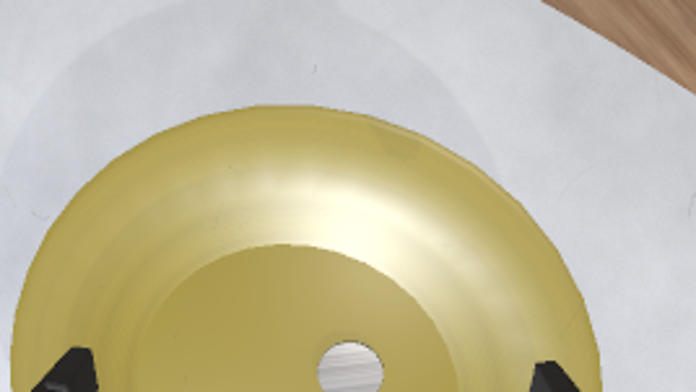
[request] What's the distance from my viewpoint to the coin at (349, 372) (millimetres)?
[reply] 188
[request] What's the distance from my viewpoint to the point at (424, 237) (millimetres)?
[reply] 182
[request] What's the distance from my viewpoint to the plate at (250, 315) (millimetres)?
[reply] 195
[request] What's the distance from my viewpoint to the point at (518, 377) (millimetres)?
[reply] 176
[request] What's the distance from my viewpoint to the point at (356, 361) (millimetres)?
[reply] 188
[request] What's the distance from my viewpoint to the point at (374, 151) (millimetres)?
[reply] 176
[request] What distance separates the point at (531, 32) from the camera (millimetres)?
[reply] 192
